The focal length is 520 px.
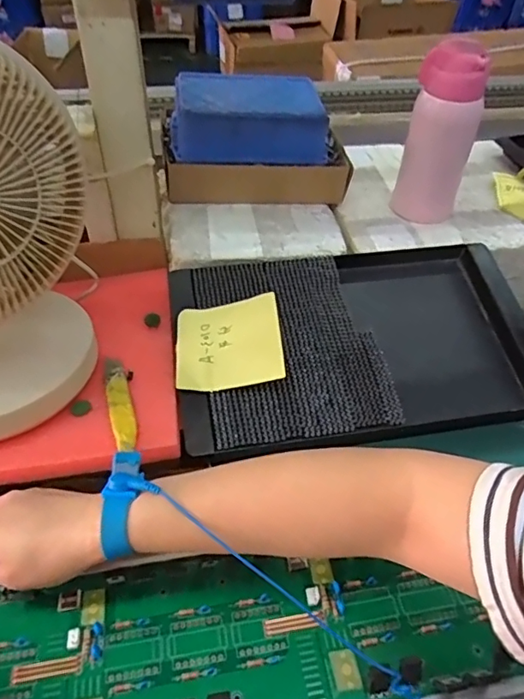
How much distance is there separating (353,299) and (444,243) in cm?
15.6

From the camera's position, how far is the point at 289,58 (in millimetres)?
1697

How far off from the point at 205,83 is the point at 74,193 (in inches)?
12.76

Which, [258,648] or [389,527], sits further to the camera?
[258,648]

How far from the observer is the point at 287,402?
1.594ft

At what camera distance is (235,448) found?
0.461m

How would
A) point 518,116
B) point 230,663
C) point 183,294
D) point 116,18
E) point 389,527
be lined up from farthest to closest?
point 518,116 → point 183,294 → point 116,18 → point 230,663 → point 389,527

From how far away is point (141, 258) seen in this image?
61.7cm

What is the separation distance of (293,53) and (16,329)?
5.127 feet

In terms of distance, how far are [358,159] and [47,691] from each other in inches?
28.78

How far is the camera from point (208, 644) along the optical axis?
38.0 cm

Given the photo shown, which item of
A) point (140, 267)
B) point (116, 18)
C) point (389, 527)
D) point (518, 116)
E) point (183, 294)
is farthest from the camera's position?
point (518, 116)

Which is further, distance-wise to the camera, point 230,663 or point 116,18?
point 116,18

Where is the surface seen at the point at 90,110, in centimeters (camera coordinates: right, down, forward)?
(-16.8, -23.4, 50.6)

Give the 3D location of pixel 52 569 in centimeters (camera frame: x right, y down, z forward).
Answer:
(-13.8, 14.5, 34.2)

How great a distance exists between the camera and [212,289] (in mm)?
550

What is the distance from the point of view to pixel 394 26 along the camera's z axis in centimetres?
176.6

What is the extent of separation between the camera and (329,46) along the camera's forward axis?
4.312 ft

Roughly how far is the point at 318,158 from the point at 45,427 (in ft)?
1.474

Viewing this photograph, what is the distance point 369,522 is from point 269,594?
12.9 centimetres

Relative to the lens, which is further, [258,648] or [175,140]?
[175,140]

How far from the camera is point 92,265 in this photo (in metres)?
0.599

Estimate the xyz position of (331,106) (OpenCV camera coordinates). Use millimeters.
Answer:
(155, -540, 1154)
